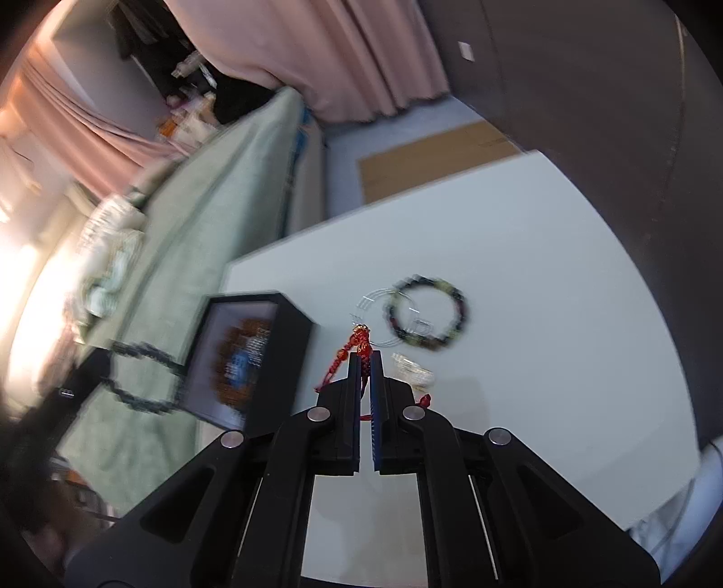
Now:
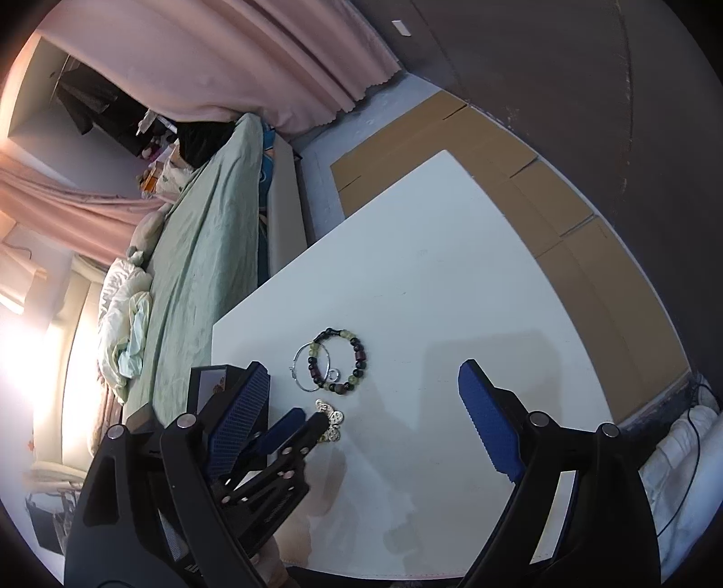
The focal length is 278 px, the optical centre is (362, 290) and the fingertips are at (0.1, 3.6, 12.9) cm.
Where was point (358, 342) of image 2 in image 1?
[460, 293]
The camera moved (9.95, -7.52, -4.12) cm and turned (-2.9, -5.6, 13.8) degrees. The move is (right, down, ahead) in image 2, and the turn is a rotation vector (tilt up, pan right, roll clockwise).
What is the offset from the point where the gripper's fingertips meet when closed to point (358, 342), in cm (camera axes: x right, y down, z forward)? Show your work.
In image 1: (460, 293)
Lens distortion: small
Corrected for the turn = (460, 293) rotated by (2.9, 5.6, -13.8) degrees = (488, 251)
Parallax in x = 488 - 358 = 130 px
Pixels from centre = 488 - 362 = 126 px
Depth = (focal length * move right - pixels from centre * move ahead) / parallax = (278 * 9.95 - 126 * (-4.12)) / 130 = (2766.1 - (-519.12)) / 130 = 3285.22 / 130 = 25.3 cm
Right of the camera = (x - centre x) * depth / focal length = (358 - 362) * 25.3 / 278 = -0.4 cm
Down from the camera = (y - centre y) * depth / focal length = (342 - 290) * 25.3 / 278 = 4.7 cm
From the fingertips = (right, down, depth) - fingertips = (-0.4, 4.7, 25.3) - (0.1, 3.6, 12.9) = (-0.5, 1.1, 12.4) cm
Would closing now pinch that exact spot? no
